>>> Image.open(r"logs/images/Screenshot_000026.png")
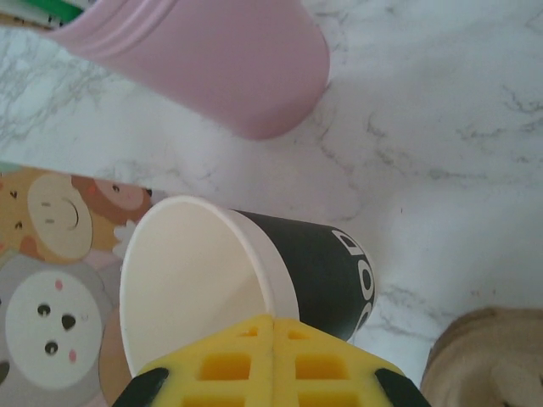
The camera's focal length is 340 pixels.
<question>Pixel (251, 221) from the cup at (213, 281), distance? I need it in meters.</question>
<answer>0.060</answer>
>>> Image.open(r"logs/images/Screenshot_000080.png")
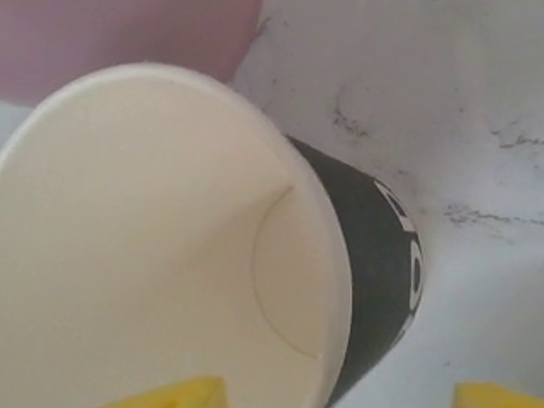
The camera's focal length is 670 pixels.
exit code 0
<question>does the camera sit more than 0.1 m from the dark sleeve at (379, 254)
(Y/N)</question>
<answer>Y</answer>
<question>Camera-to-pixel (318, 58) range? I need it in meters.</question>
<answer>0.235</answer>
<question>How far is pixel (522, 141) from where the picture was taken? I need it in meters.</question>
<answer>0.201</answer>
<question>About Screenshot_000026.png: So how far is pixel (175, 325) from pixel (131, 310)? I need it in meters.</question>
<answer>0.021</answer>
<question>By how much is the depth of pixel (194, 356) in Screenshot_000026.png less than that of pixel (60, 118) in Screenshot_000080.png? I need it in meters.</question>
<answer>0.077</answer>
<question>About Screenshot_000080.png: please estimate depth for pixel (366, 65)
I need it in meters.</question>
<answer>0.226</answer>
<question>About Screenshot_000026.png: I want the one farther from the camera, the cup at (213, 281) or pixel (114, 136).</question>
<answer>pixel (114, 136)</answer>
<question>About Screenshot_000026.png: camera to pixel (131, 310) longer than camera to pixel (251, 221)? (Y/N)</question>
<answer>Y</answer>
